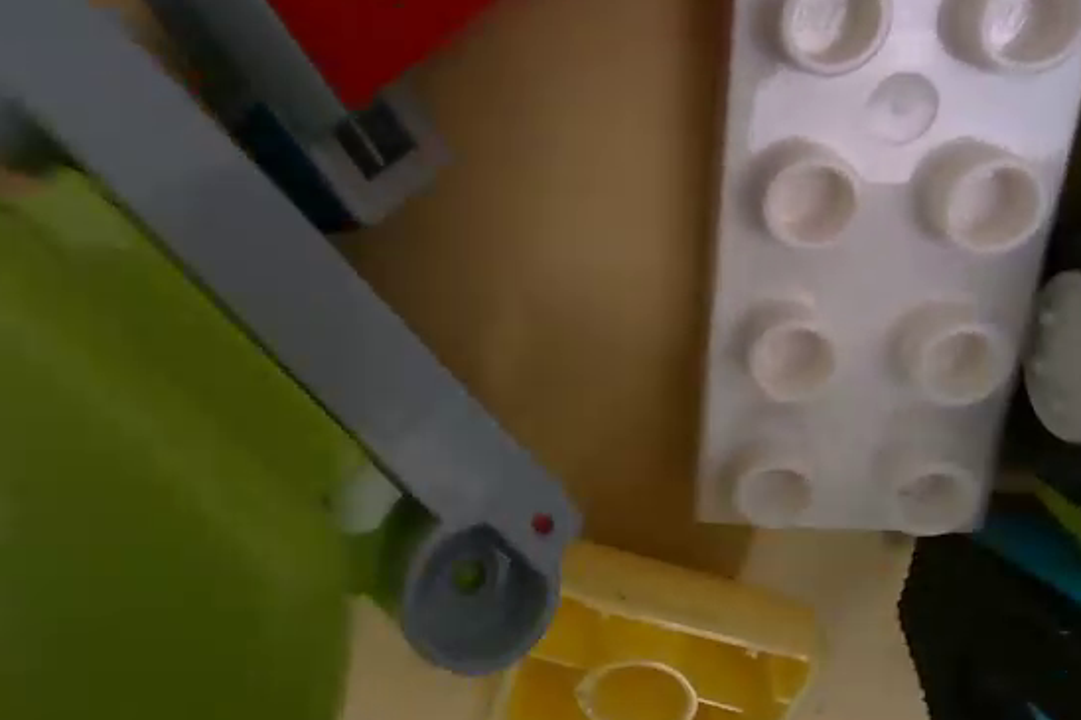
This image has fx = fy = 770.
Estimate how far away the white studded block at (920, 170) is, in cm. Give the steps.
True span ≈ 3.3 cm
Edge pixels: (724, 155), (1064, 181)
Span in the image = √((1064 - 724)² + (181 - 155)²) = 341 px
Depth = focal length × true span / span in the image = 770 × 3.3 / 341 = 7.5 cm
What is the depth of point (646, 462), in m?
0.10
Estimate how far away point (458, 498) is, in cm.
6.3
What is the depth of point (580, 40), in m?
0.08
